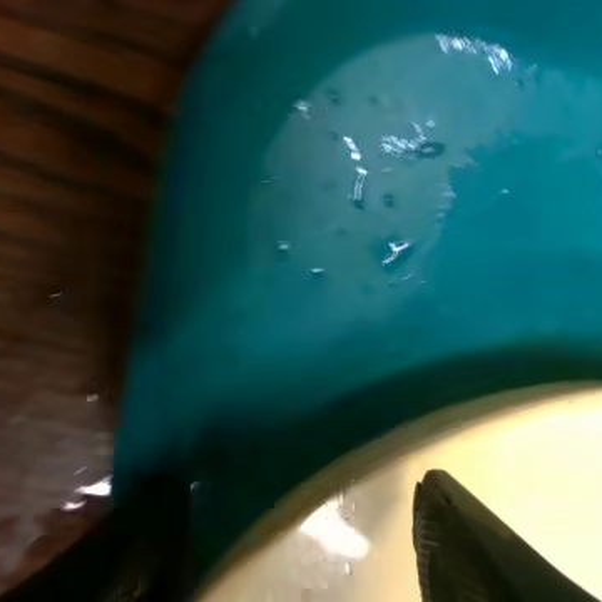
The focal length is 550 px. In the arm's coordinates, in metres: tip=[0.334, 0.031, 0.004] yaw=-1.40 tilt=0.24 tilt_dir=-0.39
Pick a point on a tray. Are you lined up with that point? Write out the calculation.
Tray: pixel (519, 201)
Going straight down, the gripper lands at: (292, 462)
Offset right in the image ≈ 0.041 m
Offset up in the image ≈ 0.050 m
Image right, in the arm's axes = (cos(yaw), sin(yaw)) = (cos(-1.40), sin(-1.40)) = (0.170, -0.985)
Image up, in the arm's axes = (-sin(yaw), cos(yaw)) = (0.985, 0.170)
Move = offset right × image right + offset up × image up = 0.041 × (0.170, -0.985) + 0.050 × (0.985, 0.170) = (0.056, -0.032) m
Target = tip + move = (0.334, 0.031) + (0.056, -0.032) = (0.390, -0.001) m
Distance to move = √(0.056² + (-0.032)²) = 0.064 m
Lined up (within 0.02 m)? 0.064 ≥ 0.02, so no
